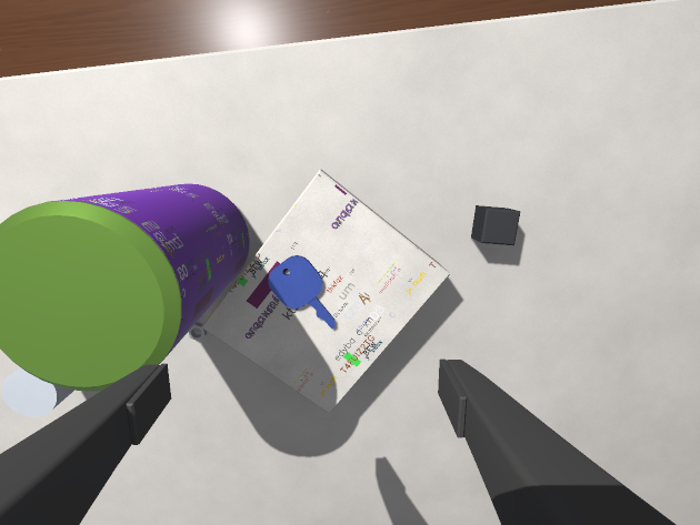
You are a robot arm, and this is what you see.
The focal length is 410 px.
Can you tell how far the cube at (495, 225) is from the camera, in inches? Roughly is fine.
9 inches.
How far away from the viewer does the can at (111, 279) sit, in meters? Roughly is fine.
0.13 meters.
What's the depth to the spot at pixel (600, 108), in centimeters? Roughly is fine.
24 centimeters.
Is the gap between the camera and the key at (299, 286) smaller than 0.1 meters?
Nope.
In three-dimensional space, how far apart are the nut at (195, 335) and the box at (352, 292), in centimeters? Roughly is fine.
11 centimeters.
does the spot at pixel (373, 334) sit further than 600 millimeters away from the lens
Nope.
